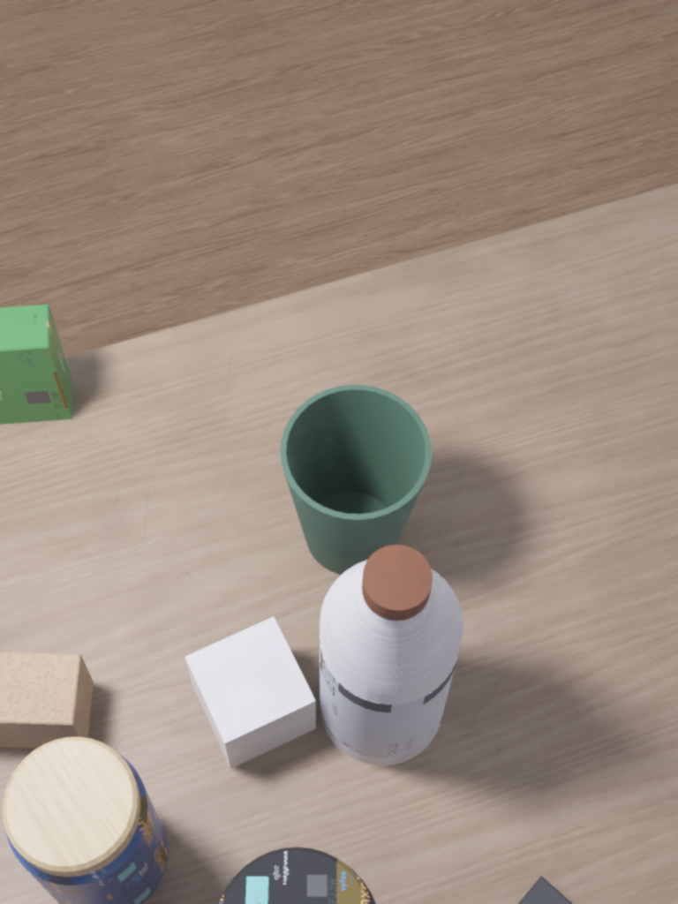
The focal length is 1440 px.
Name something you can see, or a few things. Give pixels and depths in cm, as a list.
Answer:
- jar (85, 824): 62.6 cm
- cube (252, 692): 72.7 cm

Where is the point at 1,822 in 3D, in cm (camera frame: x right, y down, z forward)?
(-17.5, 19.2, 74.6)

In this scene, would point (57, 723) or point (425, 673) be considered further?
point (57, 723)

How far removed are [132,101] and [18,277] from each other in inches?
12.79

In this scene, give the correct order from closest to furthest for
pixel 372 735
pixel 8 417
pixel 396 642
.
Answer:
pixel 396 642
pixel 372 735
pixel 8 417

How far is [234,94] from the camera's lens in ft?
6.684

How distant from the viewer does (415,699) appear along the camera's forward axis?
0.663 meters

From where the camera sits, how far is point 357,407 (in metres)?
0.759

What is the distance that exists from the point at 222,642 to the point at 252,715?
0.137 ft

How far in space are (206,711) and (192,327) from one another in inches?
9.77

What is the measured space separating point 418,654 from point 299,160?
143.9 centimetres

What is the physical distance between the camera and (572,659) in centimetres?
78.9

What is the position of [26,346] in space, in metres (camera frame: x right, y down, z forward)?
(-0.170, -0.057, 0.779)

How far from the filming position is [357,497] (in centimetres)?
82.8

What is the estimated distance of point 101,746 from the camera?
0.642m

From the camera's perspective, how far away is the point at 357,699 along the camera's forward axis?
669mm

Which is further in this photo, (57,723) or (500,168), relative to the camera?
(500,168)

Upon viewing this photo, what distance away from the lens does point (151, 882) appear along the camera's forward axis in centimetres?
70.7
